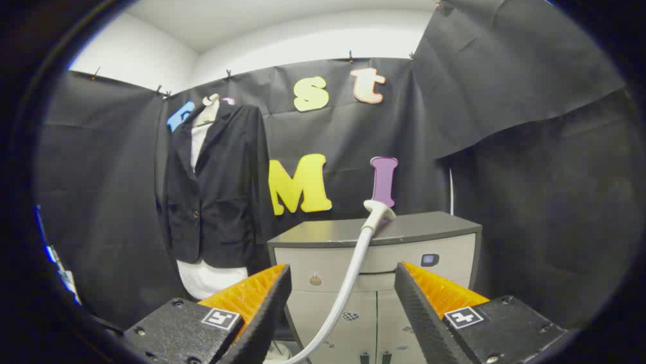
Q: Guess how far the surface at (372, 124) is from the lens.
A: 102.1 cm from the camera.
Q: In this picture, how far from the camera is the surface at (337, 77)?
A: Roughly 106.0 cm.
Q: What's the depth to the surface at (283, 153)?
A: Looks like 103.8 cm.
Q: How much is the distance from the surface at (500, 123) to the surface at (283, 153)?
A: Roughly 94.8 cm in a straight line.
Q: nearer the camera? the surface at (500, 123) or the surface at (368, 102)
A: I'd say the surface at (500, 123).
